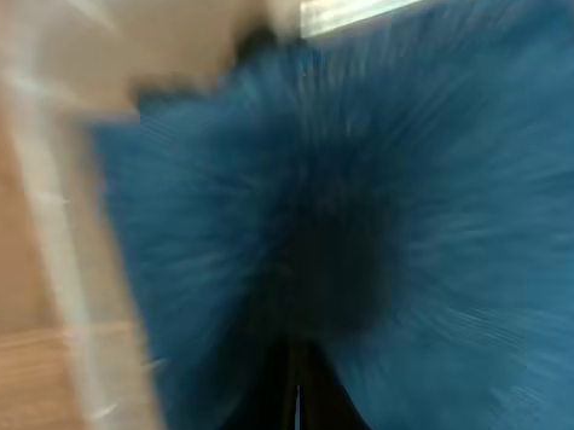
Find the distance between the spot at (57, 149) and the camera. (Unit: cm) Digits only.
14.4
Let me know how far beyond the spot at (320, 377) the spot at (42, 348) sits along the viewing direction. (Unit: cm) Digits only.
7.6
camera to the spot at (291, 333) distance pls
(Unit: cm) Digits only.
13.2
